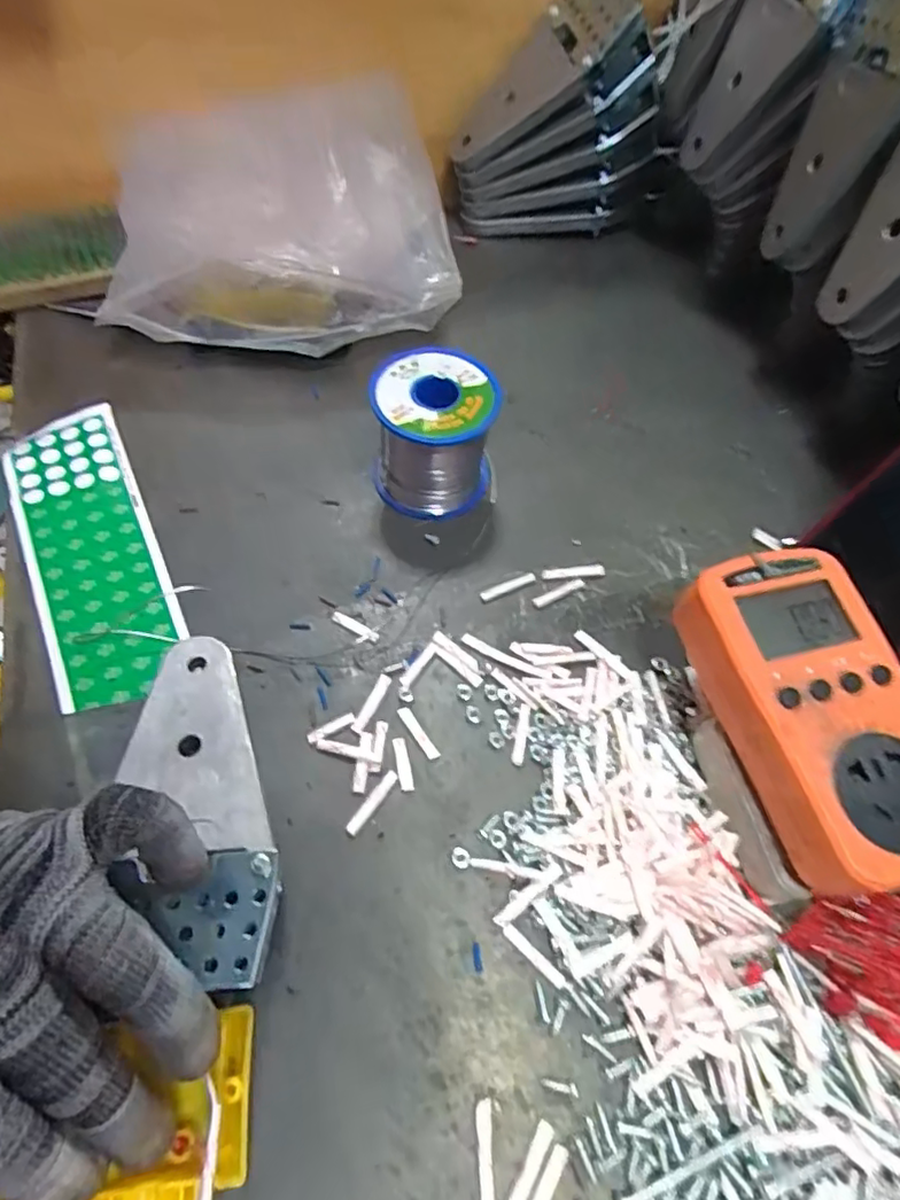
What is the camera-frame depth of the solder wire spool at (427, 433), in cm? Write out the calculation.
Edge pixels: (435, 347), (436, 520)
Real size across the view ≈ 9.3 cm
Size in pixels = √((436 - 435)² + (520 - 347)²) = 173 px
Focal length ≈ 660 px
Depth = focal length × real size / size in pixels = 660 × 9.3 / 173 = 35.5 cm
